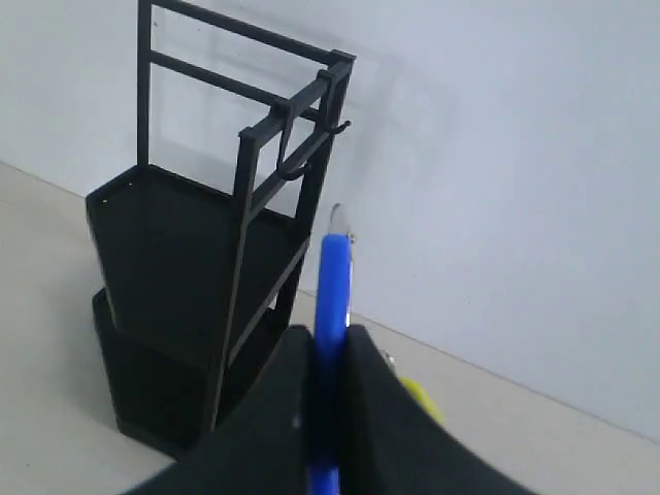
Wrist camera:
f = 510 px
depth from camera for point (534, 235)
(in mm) 606 millimeters
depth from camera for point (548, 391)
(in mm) 715 millimeters
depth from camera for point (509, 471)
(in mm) 611 millimeters
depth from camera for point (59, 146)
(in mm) 826 millimeters
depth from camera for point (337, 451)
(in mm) 100 millimeters
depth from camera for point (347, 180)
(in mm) 663 millimeters
